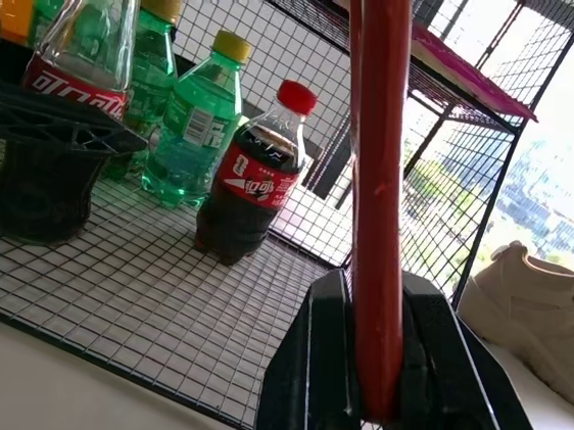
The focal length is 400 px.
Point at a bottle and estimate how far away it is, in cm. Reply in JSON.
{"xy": [259, 169], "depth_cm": 30.2}
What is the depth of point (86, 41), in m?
0.220
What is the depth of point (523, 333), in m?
0.489
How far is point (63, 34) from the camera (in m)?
0.218
